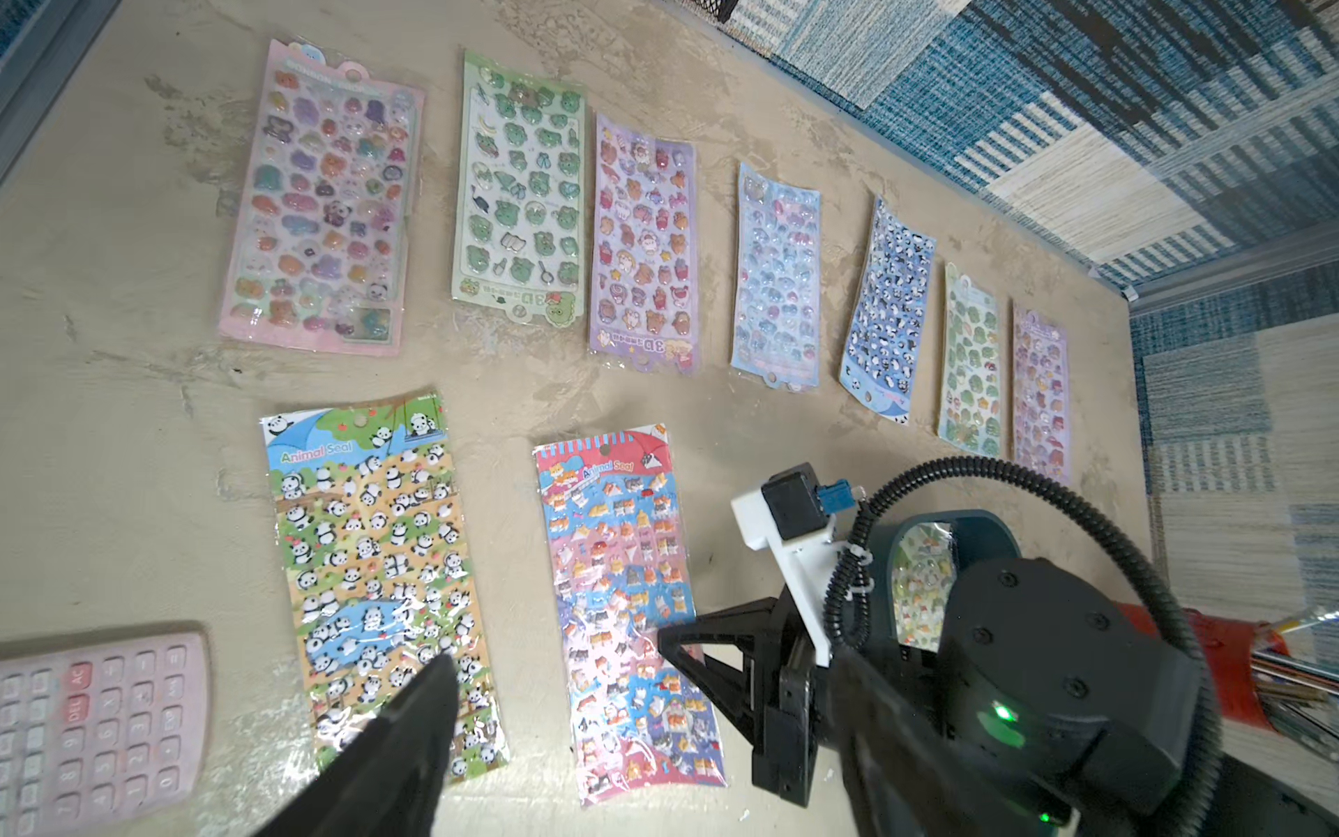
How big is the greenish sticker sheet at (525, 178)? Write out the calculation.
True size ~ 19.6 cm
Opposite edges: (517, 321), (531, 77)
Size in the image = sqrt((531 - 517)**2 + (321 - 77)**2) = 244 px
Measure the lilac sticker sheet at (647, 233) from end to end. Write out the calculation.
True size ~ 19.9 cm
Opposite edges: (643, 370), (651, 136)
Size in the image = sqrt((651 - 643)**2 + (370 - 136)**2) = 234 px
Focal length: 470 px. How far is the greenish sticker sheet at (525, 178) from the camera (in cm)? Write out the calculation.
Depth = focal length * true size / size in the image = 470 * 19.6 / 244 = 37.8 cm
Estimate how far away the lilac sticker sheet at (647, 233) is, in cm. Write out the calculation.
Depth = focal length * true size / size in the image = 470 * 19.9 / 234 = 40.0 cm
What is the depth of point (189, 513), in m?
0.255
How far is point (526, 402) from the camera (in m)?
0.335
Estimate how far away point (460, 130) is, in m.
0.353
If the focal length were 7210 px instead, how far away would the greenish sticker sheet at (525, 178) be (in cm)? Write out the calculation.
Depth = focal length * true size / size in the image = 7210 * 19.6 / 244 = 579.2 cm
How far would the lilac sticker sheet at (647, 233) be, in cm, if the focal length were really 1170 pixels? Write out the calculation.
Depth = focal length * true size / size in the image = 1170 * 19.9 / 234 = 99.5 cm
